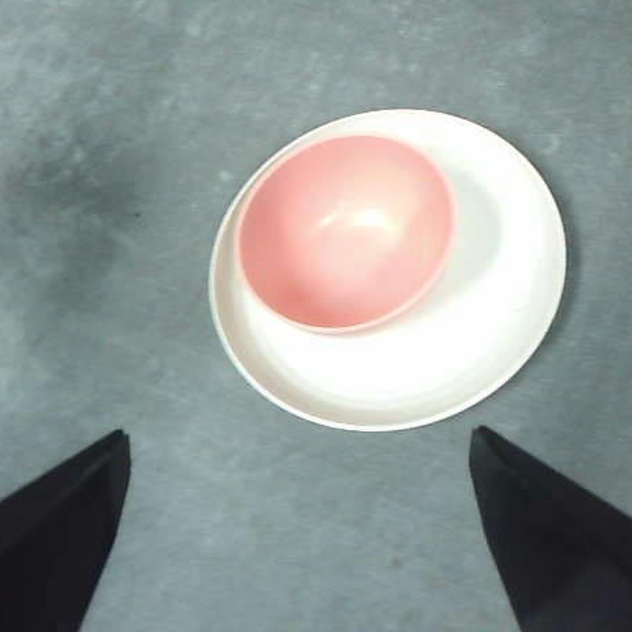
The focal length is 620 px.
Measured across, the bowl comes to 12.1 cm.
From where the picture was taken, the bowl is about 40.0 cm away.
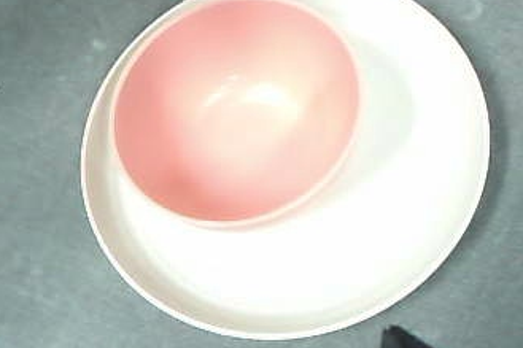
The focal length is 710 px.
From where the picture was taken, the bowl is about 40.0 cm away.
